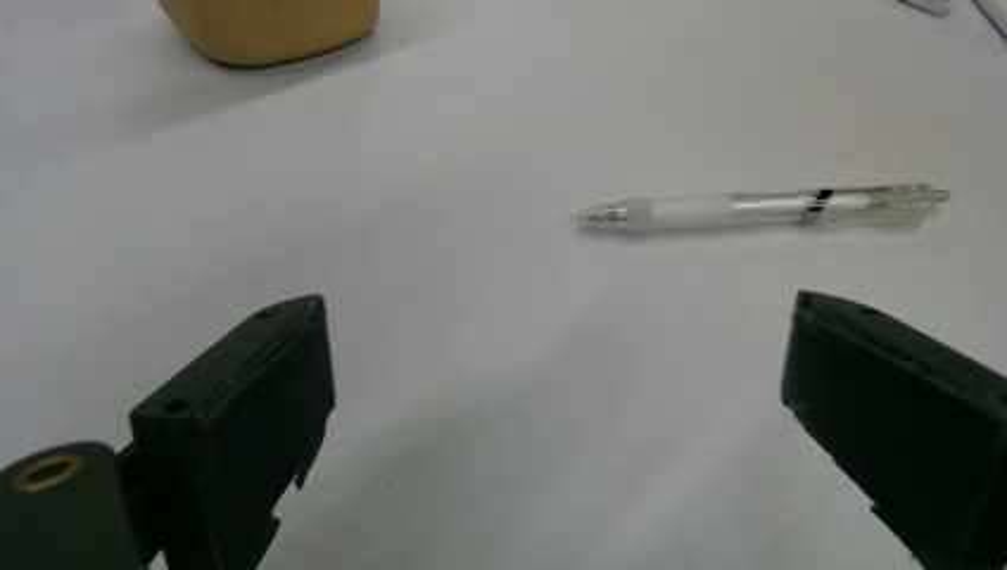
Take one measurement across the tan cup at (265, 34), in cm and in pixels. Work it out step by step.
Physical size: about 7.0 cm
Edges: (184, 34), (366, 34)
Size in pixels = 366 - 184 = 182 px
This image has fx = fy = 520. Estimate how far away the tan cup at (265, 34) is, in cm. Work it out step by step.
Distance = focal length * physical size / size in pixels = 520 * 7.0 / 182 = 20.0 cm
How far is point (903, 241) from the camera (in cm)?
19.3
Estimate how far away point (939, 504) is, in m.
0.07
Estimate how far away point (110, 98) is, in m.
0.19
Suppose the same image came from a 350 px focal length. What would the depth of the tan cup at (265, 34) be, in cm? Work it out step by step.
Distance = focal length * physical size / size in pixels = 350 * 7.0 / 182 = 13.5 cm
